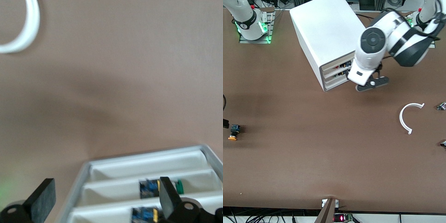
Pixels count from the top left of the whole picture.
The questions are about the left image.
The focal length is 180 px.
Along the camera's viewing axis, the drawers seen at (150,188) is 31.4 cm out.
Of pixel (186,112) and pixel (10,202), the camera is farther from pixel (10,202).
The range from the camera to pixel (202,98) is 35.9 cm.
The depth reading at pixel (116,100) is 38.9 cm.
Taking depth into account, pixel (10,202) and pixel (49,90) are 37.1 cm apart.
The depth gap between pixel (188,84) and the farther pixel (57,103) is 5.6 cm.
